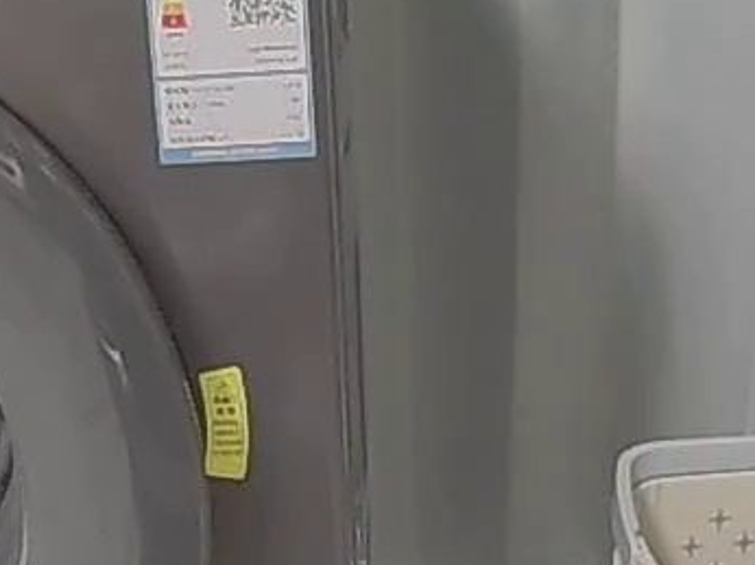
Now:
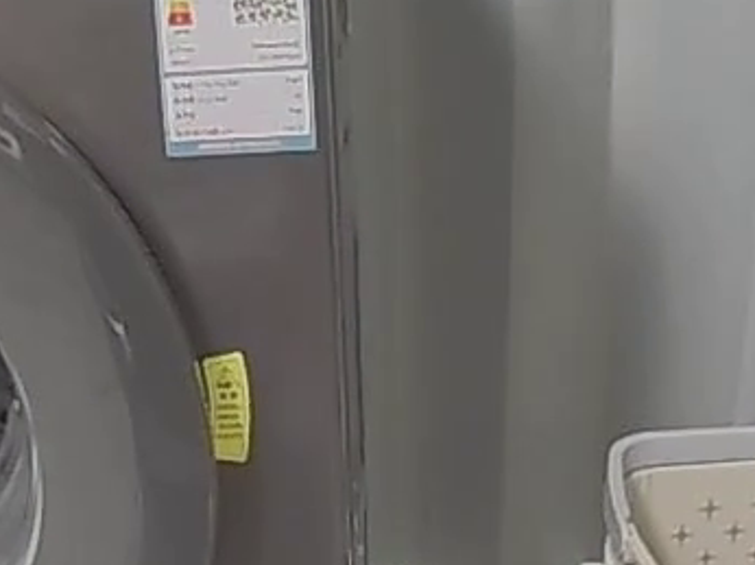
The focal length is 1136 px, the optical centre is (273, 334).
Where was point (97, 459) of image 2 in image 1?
[88, 483]
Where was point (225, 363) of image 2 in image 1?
[222, 377]
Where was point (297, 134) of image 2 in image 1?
[295, 140]
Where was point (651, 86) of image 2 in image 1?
[658, 85]
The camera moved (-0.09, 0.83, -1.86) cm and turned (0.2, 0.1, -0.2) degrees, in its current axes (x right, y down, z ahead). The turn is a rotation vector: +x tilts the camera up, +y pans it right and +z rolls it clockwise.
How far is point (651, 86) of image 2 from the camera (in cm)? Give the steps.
Same point in image 1: (658, 85)
Lens distortion: too large to triangulate
Depth by eye ≈ 102.5 cm
